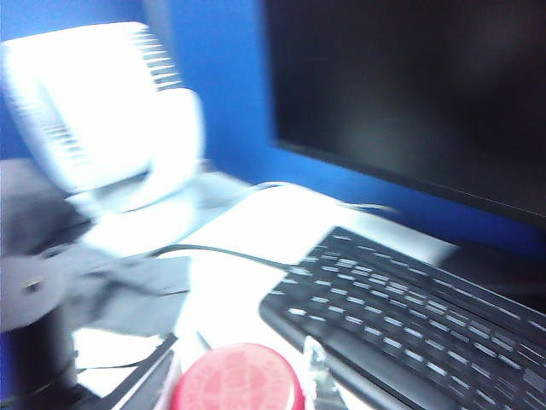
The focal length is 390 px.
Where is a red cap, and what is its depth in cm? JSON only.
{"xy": [241, 376], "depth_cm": 9.0}
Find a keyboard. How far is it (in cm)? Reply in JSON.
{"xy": [414, 336], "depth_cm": 33.8}
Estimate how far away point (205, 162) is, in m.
0.802
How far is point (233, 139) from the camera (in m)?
0.715
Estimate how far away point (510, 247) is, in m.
0.449
